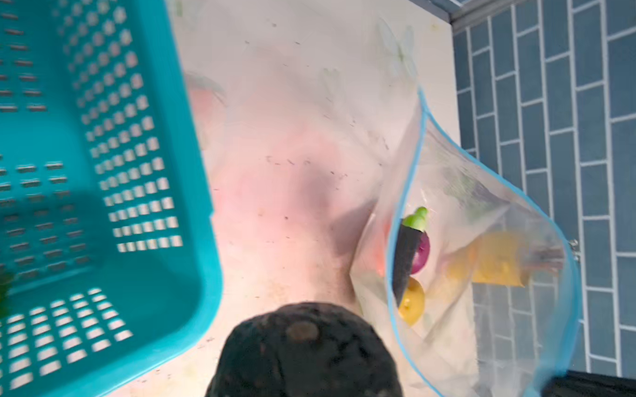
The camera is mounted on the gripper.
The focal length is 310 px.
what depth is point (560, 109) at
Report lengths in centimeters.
64.8
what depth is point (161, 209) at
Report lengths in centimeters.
17.5
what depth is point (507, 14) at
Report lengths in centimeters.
69.8
